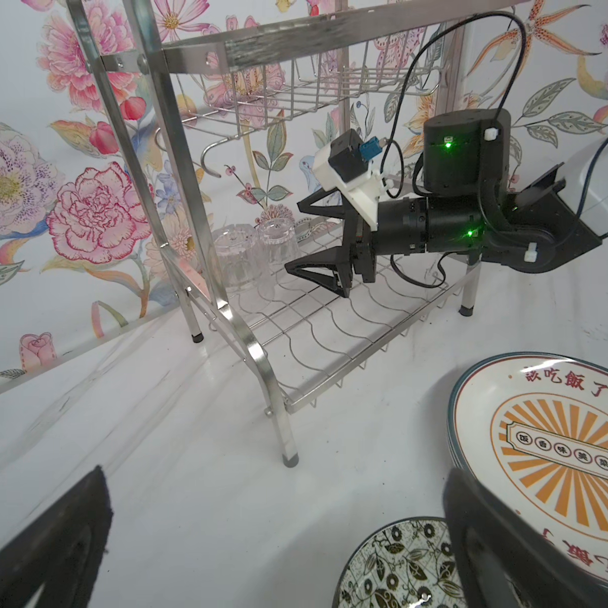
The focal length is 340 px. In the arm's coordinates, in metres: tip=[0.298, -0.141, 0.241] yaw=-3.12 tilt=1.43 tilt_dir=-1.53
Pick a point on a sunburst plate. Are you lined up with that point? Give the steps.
Sunburst plate: at (585, 474)
Spot straight below the gripper: below the picture
Offset right in the picture ≈ 0.233 m
Offset up in the picture ≈ 0.102 m
Picture right, in the arm's axes = (cos(yaw), sin(yaw)) = (cos(-3.12), sin(-3.12)) = (-1.000, -0.022)
Picture up, in the arm's axes = (-sin(yaw), cos(yaw)) = (0.022, -1.000)
Move = offset right × picture right + offset up × picture up = 0.233 × (-1.000, -0.022) + 0.102 × (0.022, -1.000) = (-0.231, -0.107) m
Goal = tip + move = (0.298, -0.141) + (-0.231, -0.107) = (0.067, -0.248) m
Length of the move = √((-0.231)² + (-0.107)²) = 0.255 m
Lined up (within 0.02 m)? 0.255 ≥ 0.02, so no
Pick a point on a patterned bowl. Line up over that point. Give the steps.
Patterned bowl: at (402, 569)
Spot straight below the gripper: below the picture
Offset right in the picture ≈ 0.059 m
Offset up in the picture ≈ 0.037 m
Picture right, in the arm's axes = (cos(yaw), sin(yaw)) = (cos(-3.12), sin(-3.12)) = (-1.000, -0.022)
Picture up, in the arm's axes = (-sin(yaw), cos(yaw)) = (0.022, -1.000)
Move = offset right × picture right + offset up × picture up = 0.059 × (-1.000, -0.022) + 0.037 × (0.022, -1.000) = (-0.058, -0.038) m
Goal = tip + move = (0.298, -0.141) + (-0.058, -0.038) = (0.240, -0.179) m
Length of the move = √((-0.058)² + (-0.038)²) = 0.069 m
Lined up before the move (within 0.02 m)? 0.069 ≥ 0.02, so no
